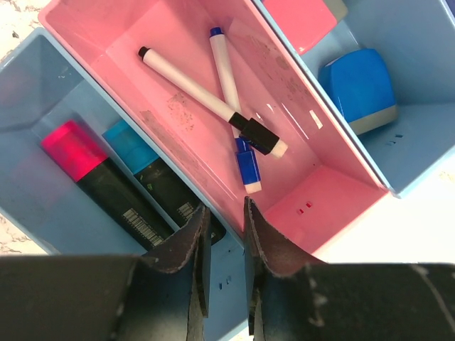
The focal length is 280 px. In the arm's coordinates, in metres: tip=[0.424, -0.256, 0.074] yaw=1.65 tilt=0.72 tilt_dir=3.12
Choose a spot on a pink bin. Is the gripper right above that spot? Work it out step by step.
Pink bin: at (321, 185)
Going straight down, the gripper lands at: (228, 206)
Error right in the image ≈ 0.067 m
Error up in the image ≈ 0.004 m
Image right, in the arm's axes = (cos(yaw), sin(yaw)) = (cos(1.65), sin(1.65)) = (-0.079, 0.997)
Image up, in the arm's axes = (-sin(yaw), cos(yaw)) = (-0.997, -0.079)
Move = error right × image right + error up × image up = 0.067 × (-0.079, 0.997) + 0.004 × (-0.997, -0.079) = (-0.009, 0.066) m
New position = tip + move = (0.424, -0.256) + (-0.009, 0.066) = (0.415, -0.190) m
Length of the move = √((-0.009)² + 0.066²) = 0.067 m
Lined up (within 0.02 m)? 0.067 ≥ 0.02, so no
